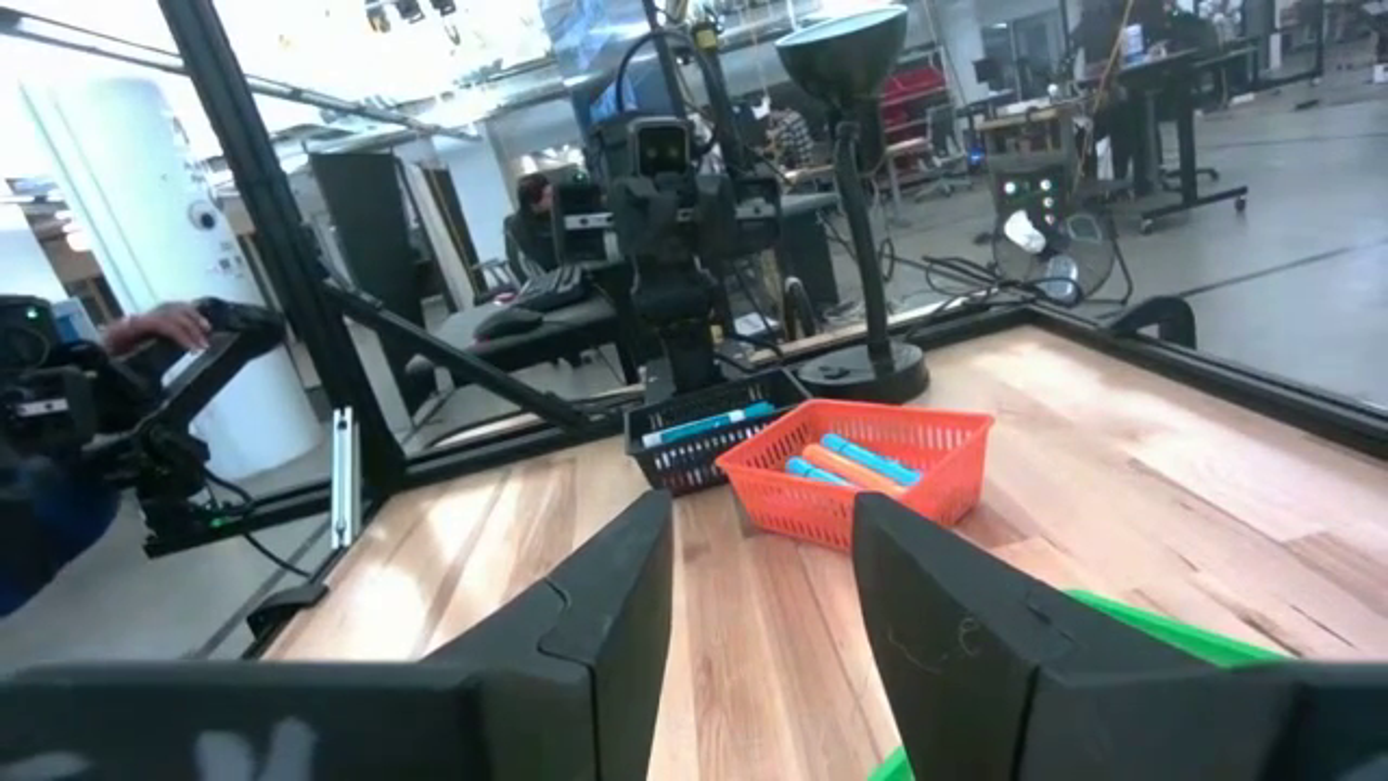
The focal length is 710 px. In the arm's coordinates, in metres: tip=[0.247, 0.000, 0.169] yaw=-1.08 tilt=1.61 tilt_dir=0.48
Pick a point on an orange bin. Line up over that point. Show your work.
Orange bin: at (812, 513)
Where the gripper would land: below the picture
Gap right in the picture ≈ 0.026 m
Gap up in the picture ≈ 0.298 m
Picture right, in the arm's axes = (cos(yaw), sin(yaw)) = (cos(-1.08), sin(-1.08)) = (0.471, -0.882)
Picture up, in the arm's axes = (-sin(yaw), cos(yaw)) = (0.882, 0.471)
Move = gap right × picture right + gap up × picture up = 0.026 × (0.471, -0.882) + 0.298 × (0.882, 0.471) = (0.275, 0.117) m
New position = tip + move = (0.247, 0.000) + (0.275, 0.117) = (0.522, 0.117) m
Distance to move = √(0.275² + 0.117²) = 0.299 m
Lined up already (within 0.02 m)? 0.299 ≥ 0.02, so no
